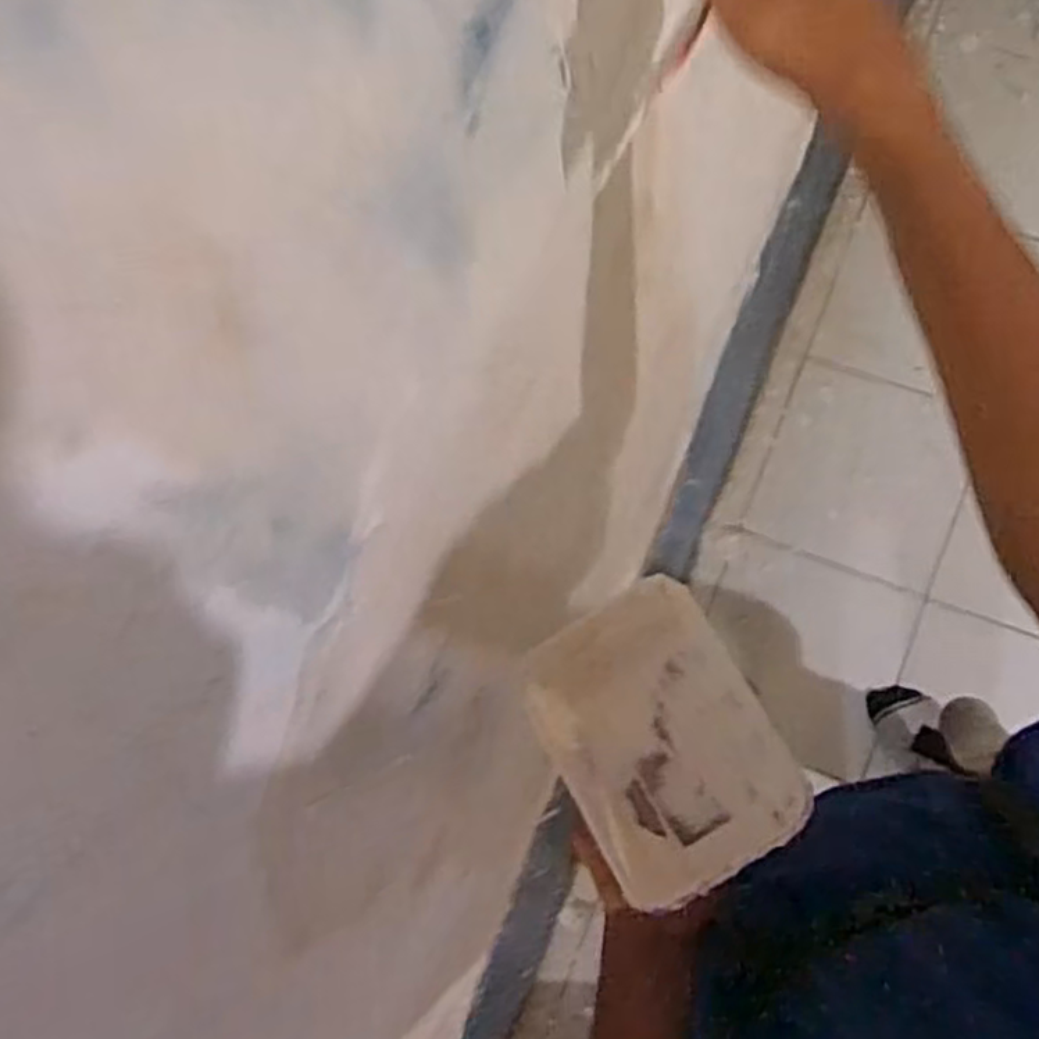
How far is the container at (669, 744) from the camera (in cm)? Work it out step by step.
Edges: (576, 621), (735, 875)
Real span ≈ 17.9 cm
Span in pixels = sqrt((735 - 576)^2 + (875 - 621)^2) = 300 px
Focal length ≈ 1000 px
Distance from the camera = focal length * real span / span in pixels = 1000 * 17.9 / 300 = 59.7 cm
